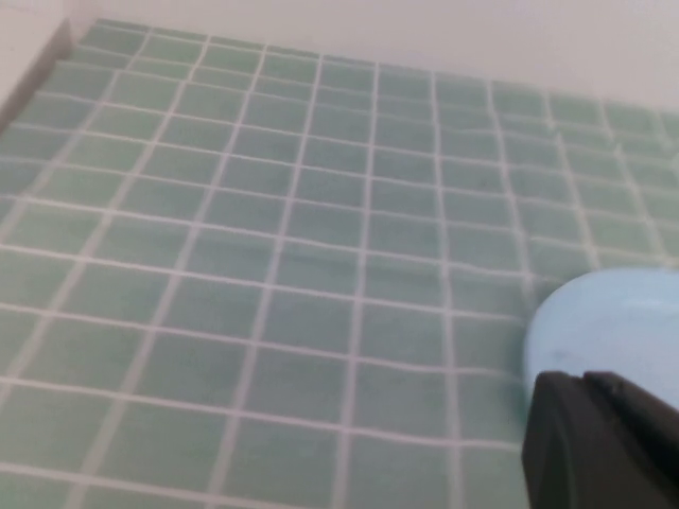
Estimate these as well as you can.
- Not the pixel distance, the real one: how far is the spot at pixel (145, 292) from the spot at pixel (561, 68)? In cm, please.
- I get 39.0 centimeters.
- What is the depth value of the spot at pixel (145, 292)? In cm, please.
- That's 30.0 centimeters.
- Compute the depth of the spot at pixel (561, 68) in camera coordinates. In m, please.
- About 0.522 meters.
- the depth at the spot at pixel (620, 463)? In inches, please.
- Depth: 3.2 inches.
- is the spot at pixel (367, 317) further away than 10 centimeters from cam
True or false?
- True
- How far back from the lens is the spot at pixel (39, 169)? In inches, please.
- The depth is 14.3 inches.
